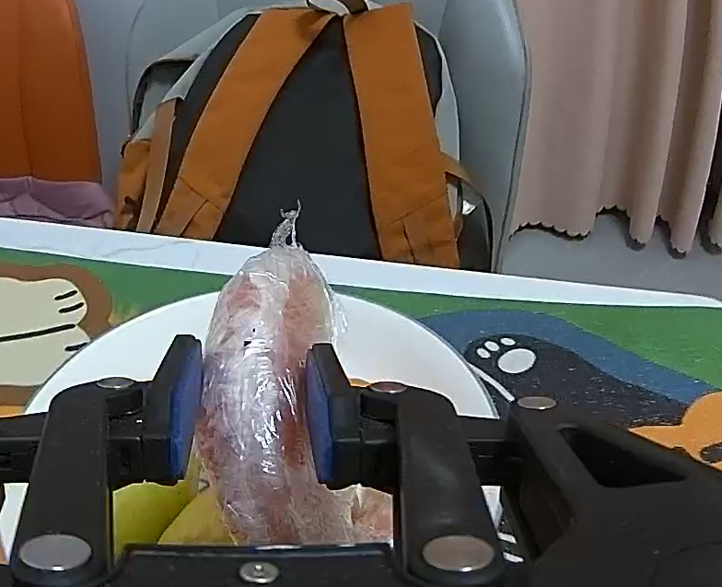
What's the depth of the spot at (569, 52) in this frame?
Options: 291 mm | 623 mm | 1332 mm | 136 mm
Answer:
1332 mm
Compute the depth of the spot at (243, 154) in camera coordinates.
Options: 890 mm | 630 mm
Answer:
630 mm
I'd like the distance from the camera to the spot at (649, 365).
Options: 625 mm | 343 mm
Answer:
343 mm
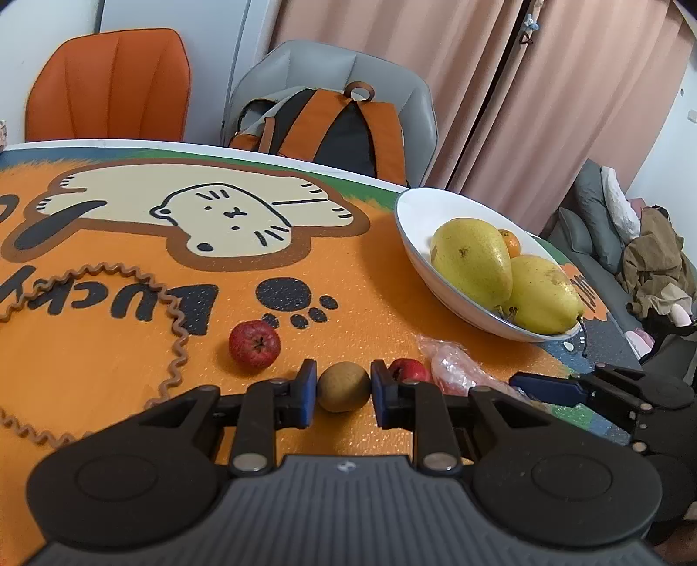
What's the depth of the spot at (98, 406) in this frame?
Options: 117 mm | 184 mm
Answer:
117 mm
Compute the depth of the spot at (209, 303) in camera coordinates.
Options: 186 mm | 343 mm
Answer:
186 mm
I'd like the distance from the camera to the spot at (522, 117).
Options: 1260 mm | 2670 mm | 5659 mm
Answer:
1260 mm
